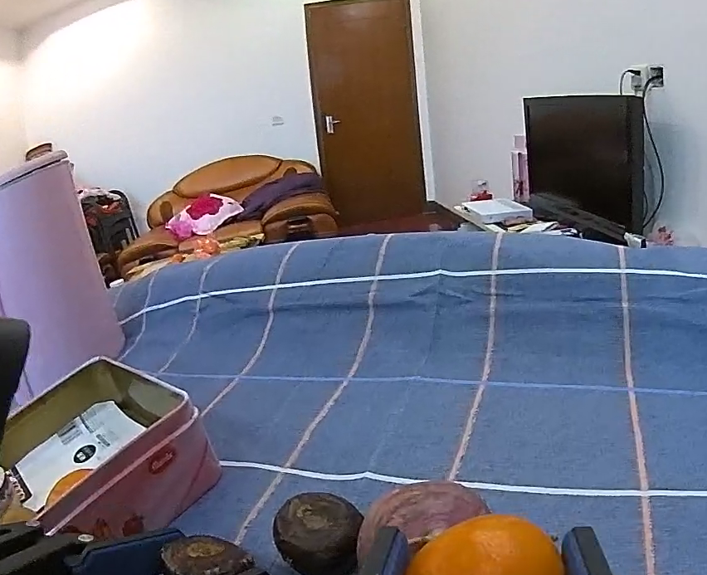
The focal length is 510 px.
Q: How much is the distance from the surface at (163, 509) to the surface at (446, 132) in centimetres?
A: 387.4
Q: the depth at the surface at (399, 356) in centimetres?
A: 33.7
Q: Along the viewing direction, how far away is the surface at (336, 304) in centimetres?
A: 38.8
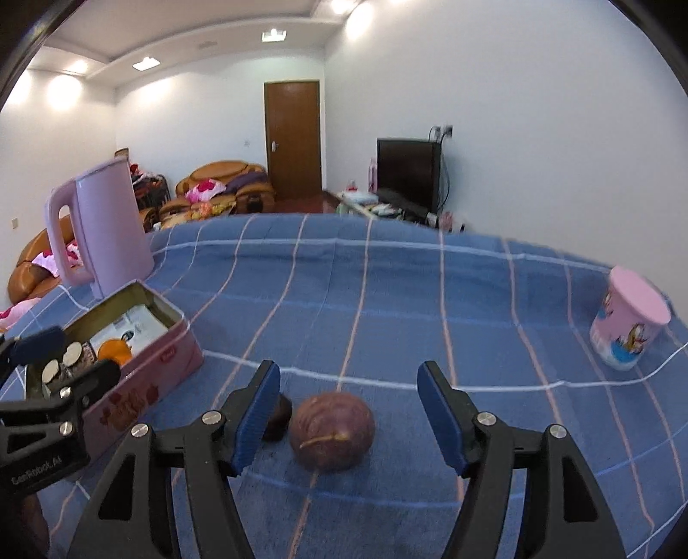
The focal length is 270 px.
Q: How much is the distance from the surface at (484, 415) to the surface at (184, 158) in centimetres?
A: 451.4
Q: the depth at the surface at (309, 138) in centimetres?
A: 367.1
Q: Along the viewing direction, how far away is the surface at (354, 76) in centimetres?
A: 222.4
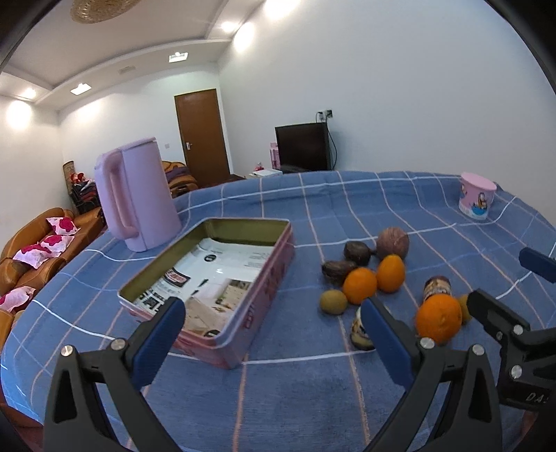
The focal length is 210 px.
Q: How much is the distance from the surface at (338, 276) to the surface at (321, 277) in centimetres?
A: 3.1
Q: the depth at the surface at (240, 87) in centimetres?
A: 275.4
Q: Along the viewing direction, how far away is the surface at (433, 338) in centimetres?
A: 12.5
